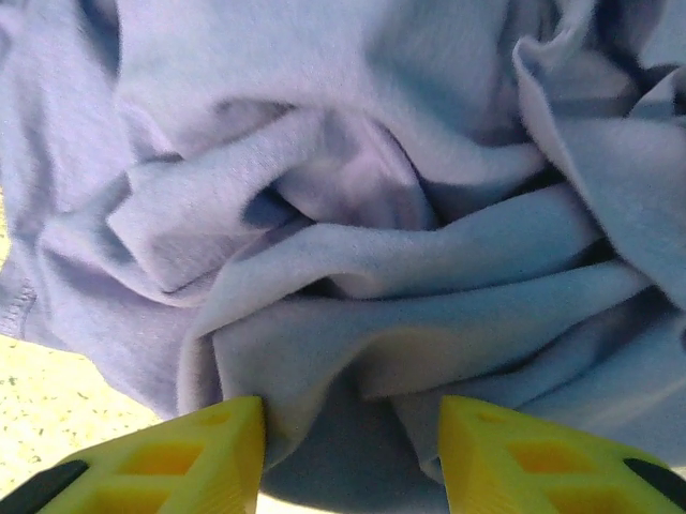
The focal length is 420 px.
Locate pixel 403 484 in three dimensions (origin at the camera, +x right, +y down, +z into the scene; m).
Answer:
(0.015, 0.056, 0.105)

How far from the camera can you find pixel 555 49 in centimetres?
9.1

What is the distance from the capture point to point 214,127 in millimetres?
93

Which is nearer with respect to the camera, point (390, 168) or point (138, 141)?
point (390, 168)

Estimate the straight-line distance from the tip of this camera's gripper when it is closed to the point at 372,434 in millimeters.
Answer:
18

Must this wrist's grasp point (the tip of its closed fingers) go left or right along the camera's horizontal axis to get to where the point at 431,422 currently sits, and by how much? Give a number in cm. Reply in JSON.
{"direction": "right", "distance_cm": 1.9}

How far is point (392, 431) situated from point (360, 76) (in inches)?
3.31

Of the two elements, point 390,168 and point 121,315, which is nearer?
point 390,168

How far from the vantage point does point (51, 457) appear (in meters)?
0.186

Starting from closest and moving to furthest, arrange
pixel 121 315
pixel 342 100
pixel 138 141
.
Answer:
pixel 342 100, pixel 138 141, pixel 121 315

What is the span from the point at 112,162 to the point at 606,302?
155mm

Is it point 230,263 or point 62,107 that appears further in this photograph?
point 62,107

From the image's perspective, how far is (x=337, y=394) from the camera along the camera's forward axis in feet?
0.335

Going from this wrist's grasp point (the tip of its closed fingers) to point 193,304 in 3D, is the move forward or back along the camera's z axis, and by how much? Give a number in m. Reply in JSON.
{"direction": "forward", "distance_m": 0.021}

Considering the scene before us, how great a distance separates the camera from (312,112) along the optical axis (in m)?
0.086

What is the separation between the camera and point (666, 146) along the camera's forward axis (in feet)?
0.319

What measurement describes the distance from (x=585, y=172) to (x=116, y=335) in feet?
0.470

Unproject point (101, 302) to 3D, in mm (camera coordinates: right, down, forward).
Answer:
(-81, 14, 138)

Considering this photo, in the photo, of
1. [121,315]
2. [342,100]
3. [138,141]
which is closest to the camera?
[342,100]

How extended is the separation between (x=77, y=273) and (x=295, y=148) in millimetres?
98

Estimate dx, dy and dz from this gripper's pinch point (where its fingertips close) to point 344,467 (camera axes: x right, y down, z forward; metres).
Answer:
(-0.001, 0.017, 0.010)

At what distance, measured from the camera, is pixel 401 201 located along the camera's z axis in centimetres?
9.4

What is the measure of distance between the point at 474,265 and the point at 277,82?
0.054 m

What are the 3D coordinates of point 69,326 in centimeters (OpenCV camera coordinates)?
(-9.2, 2.2, 13.8)

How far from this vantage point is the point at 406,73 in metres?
0.081

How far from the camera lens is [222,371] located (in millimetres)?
89
